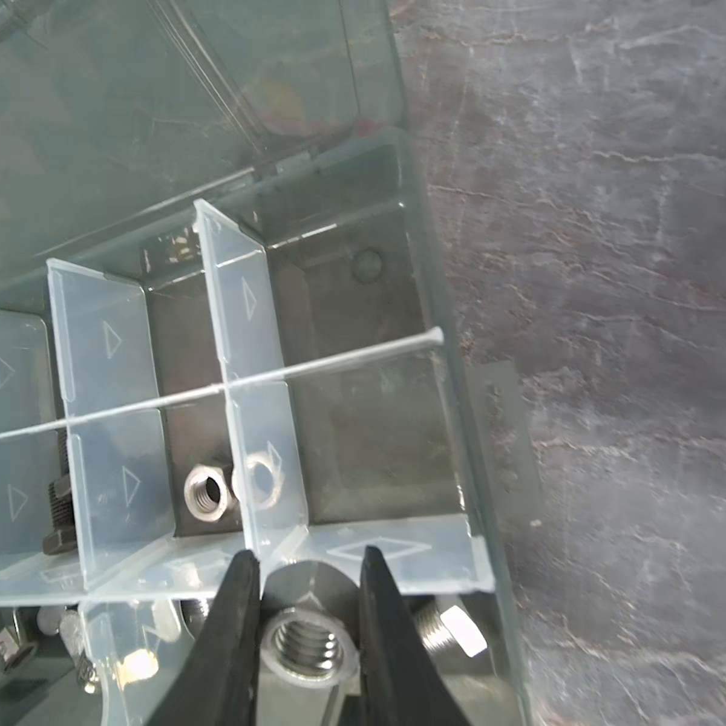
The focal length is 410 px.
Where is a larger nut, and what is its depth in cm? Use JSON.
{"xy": [310, 654], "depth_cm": 8.8}
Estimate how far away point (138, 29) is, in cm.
23.2
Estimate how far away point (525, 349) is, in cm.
16.2
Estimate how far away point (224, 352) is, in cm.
13.9
